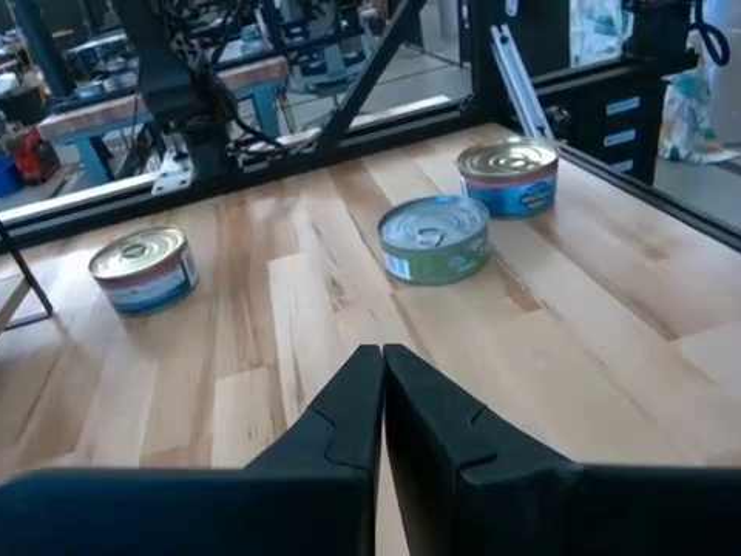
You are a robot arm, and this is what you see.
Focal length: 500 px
Q: width of the tuna can at (507, 169)?
(1) 50 mm
(2) 76 mm
A: (2) 76 mm
Q: Quick one: depth of the tuna can at (507, 169)?
(1) 421 mm
(2) 292 mm
A: (1) 421 mm
